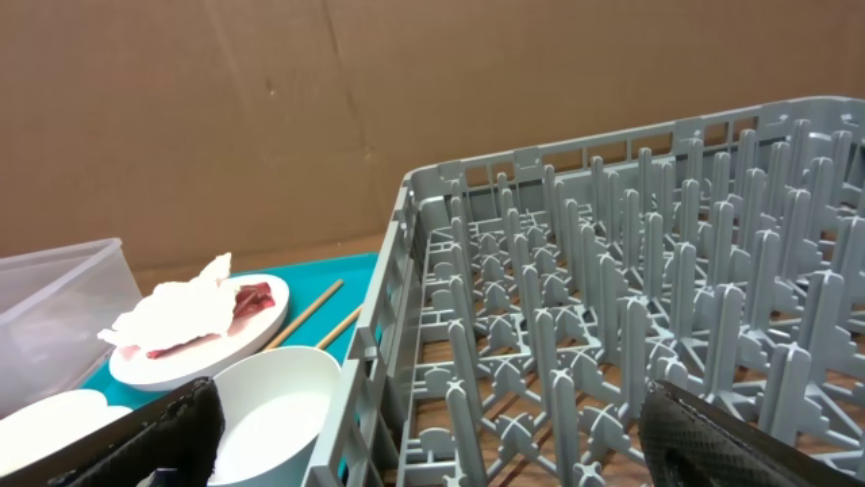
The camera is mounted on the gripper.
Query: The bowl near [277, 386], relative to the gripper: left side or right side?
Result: left
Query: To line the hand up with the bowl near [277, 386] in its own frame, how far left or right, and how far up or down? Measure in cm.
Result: left: 12.4 / down: 18.3
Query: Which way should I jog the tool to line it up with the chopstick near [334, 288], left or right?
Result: left
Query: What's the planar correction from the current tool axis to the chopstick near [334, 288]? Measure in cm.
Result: left: 11.2 / down: 19.1
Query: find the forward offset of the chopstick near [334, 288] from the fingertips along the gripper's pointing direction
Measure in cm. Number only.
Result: 37.1
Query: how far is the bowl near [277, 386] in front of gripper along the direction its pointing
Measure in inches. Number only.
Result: 7.9
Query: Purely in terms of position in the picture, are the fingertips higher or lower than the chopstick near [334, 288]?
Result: lower
